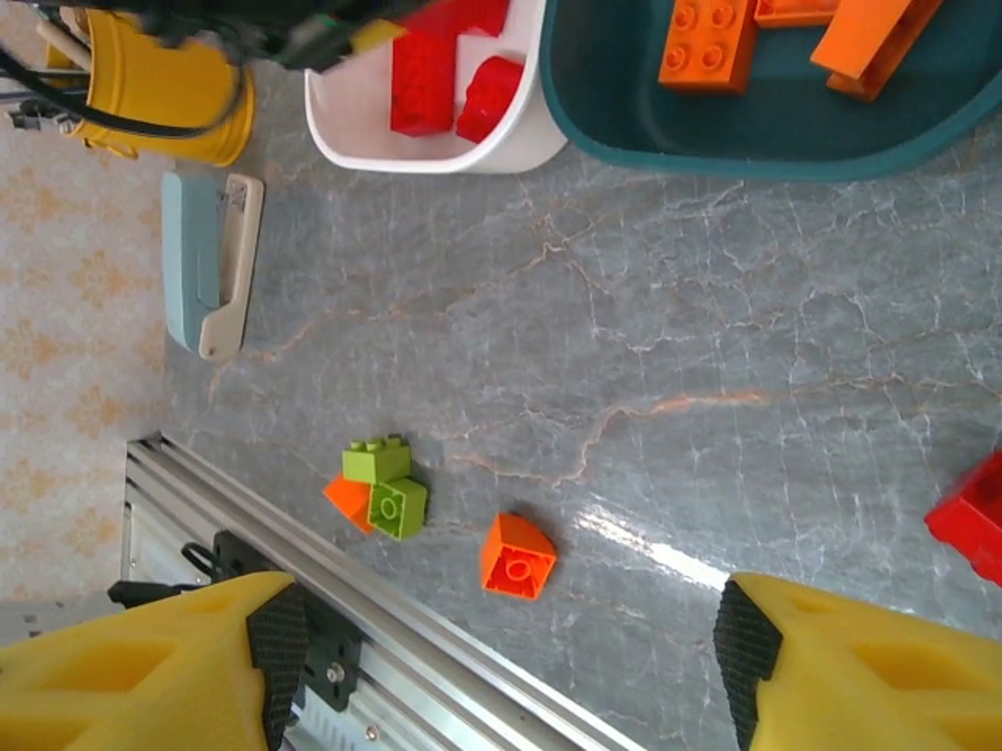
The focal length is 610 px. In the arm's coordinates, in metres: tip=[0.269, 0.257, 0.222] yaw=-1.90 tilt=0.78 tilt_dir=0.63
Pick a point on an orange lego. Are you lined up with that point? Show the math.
Orange lego: pixel (711, 35)
Where the gripper would land if lowered straight down: (820, 439)
Offset right in the picture ≈ -0.038 m
Offset up in the picture ≈ 0.166 m
Picture right, in the arm's axes = (cos(yaw), sin(yaw)) = (cos(-1.90), sin(-1.90)) = (-0.323, -0.946)
Picture up, in the arm's axes = (-sin(yaw), cos(yaw)) = (0.946, -0.323)
Move = offset right × picture right + offset up × picture up = -0.038 × (-0.323, -0.946) + 0.166 × (0.946, -0.323) = (0.169, -0.018) m
Goal = tip + move = (0.269, 0.257) + (0.169, -0.018) = (0.438, 0.239) m
Length of the move = √(0.169² + (-0.018)²) = 0.170 m
Lined up (within 0.02 m)? 0.170 ≥ 0.02, so no
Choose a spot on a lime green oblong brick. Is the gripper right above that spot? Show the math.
Lime green oblong brick: pixel (398, 501)
Where the gripper would land if lowered straight down: (820, 439)
Offset right in the picture ≈ -0.236 m
Offset up in the picture ≈ -0.060 m
Picture right, in the arm's axes = (cos(yaw), sin(yaw)) = (cos(-1.90), sin(-1.90)) = (-0.323, -0.946)
Picture up, in the arm's axes = (-sin(yaw), cos(yaw)) = (0.946, -0.323)
Move = offset right × picture right + offset up × picture up = -0.236 × (-0.323, -0.946) + (-0.060) × (0.946, -0.323) = (0.019, 0.243) m
Goal = tip + move = (0.269, 0.257) + (0.019, 0.243) = (0.288, 0.500) m
Length of the move = √(0.019² + 0.243²) = 0.244 m
Lined up (within 0.02 m)? 0.244 ≥ 0.02, so no
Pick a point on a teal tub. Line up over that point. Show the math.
Teal tub: pixel (791, 129)
Where the gripper would land if lowered straight down: (820, 439)
Offset right in the picture ≈ -0.012 m
Offset up in the picture ≈ 0.127 m
Picture right, in the arm's axes = (cos(yaw), sin(yaw)) = (cos(-1.90), sin(-1.90)) = (-0.323, -0.946)
Picture up, in the arm's axes = (-sin(yaw), cos(yaw)) = (0.946, -0.323)
Move = offset right × picture right + offset up × picture up = -0.012 × (-0.323, -0.946) + 0.127 × (0.946, -0.323) = (0.124, -0.030) m
Goal = tip + move = (0.269, 0.257) + (0.124, -0.030) = (0.393, 0.227) m
Length of the move = √(0.124² + (-0.030)²) = 0.128 m
Lined up already (within 0.02 m)? 0.128 ≥ 0.02, so no
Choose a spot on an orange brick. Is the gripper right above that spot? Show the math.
Orange brick: pixel (346, 493)
Where the gripper would land if lowered straight down: (820, 439)
Offset right in the picture ≈ -0.279 m
Offset up in the picture ≈ -0.059 m
Picture right, in the arm's axes = (cos(yaw), sin(yaw)) = (cos(-1.90), sin(-1.90)) = (-0.323, -0.946)
Picture up, in the arm's axes = (-sin(yaw), cos(yaw)) = (0.946, -0.323)
Move = offset right × picture right + offset up × picture up = -0.279 × (-0.323, -0.946) + (-0.059) × (0.946, -0.323) = (0.034, 0.283) m
Goal = tip + move = (0.269, 0.257) + (0.034, 0.283) = (0.303, 0.540) m
Length of the move = √(0.034² + 0.283²) = 0.285 m
Lined up (within 0.02 m)? 0.285 ≥ 0.02, so no
